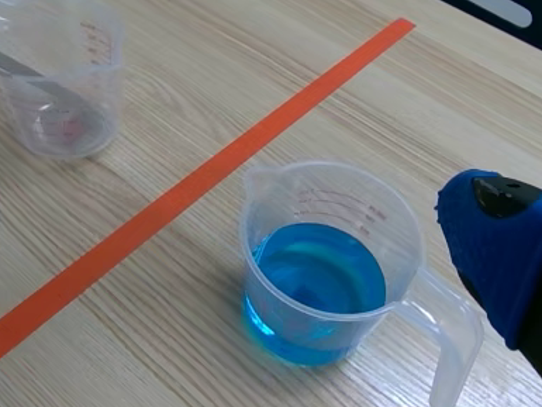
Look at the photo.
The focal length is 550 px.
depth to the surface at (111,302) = 13 inches
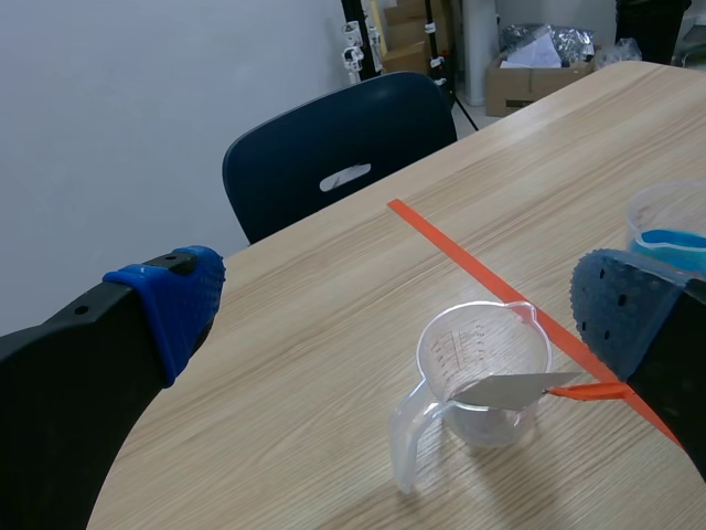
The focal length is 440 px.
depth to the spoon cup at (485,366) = 15 inches
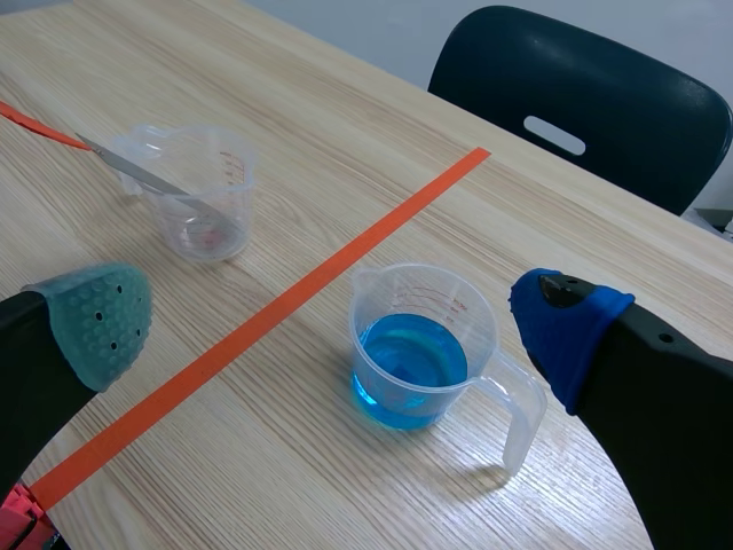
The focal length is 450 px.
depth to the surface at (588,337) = 4 inches
